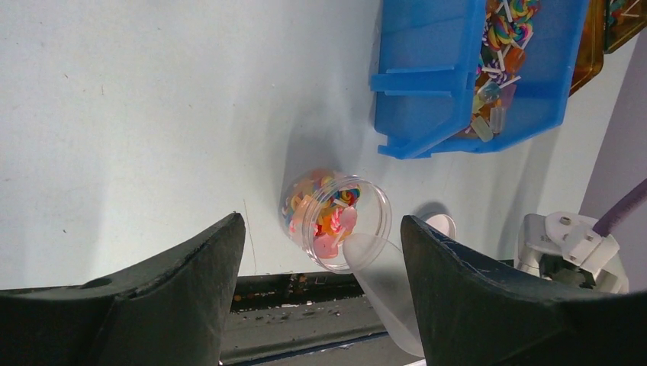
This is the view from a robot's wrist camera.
Operator: how far sideways is the jar near (x=336, y=206) from the tool tip
Give it in metres.
Robot: right: 0.012
Operator: How distant is the blue bin near (x=423, y=81) from the gripper fingertips, in metres? Just the number.
Robot: 0.166
Operator: how far away is the jar near (x=336, y=206) from the camera in this shot
Give it in metres. Just the number.
Robot: 0.289
